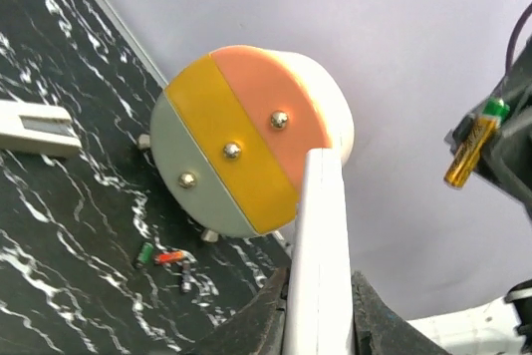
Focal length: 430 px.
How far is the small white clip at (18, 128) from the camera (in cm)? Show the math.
Real size ≈ 4.9 cm
Opposite edges: (16, 150), (22, 103)
Size in the image = √((22 − 16)² + (150 − 103)²) = 47 px
Distance = focal length × real size / size in the image = 430 × 4.9 / 47 = 44.8 cm
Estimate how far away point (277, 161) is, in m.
0.530
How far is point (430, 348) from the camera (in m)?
0.083
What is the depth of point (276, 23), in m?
0.700
